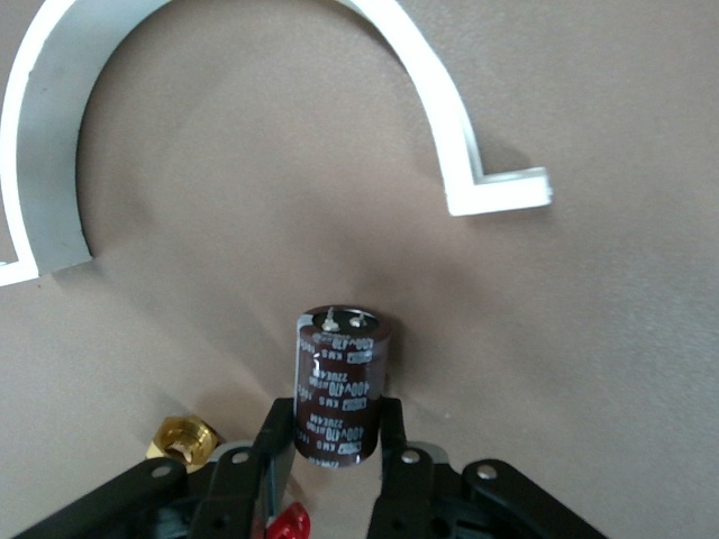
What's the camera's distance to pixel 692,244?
12.8 cm

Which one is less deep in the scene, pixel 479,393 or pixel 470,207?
pixel 470,207

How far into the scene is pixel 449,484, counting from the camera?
11.4 cm

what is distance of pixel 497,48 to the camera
12.6 cm

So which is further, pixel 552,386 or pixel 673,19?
pixel 552,386

